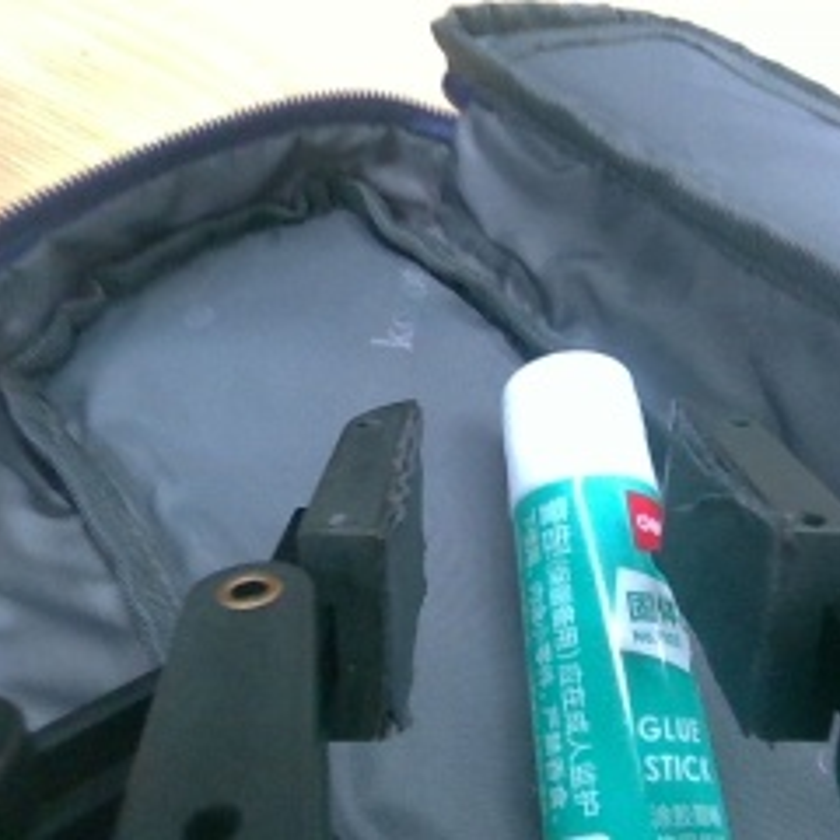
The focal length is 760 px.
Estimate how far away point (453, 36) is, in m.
0.186
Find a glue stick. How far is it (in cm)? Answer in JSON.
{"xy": [624, 757], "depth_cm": 9.9}
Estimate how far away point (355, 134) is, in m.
0.183
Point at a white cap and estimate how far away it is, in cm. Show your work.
Location: (572, 411)
Opposite edges: (504, 434), (639, 414)
Size in pixels = sqrt((639 - 504)^2 + (434 - 414)^2) = 136 px
True size ≈ 2.4 cm
Distance = focal length * true size / size in pixels = 760 * 2.4 / 136 = 13.4 cm
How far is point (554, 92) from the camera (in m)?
0.168
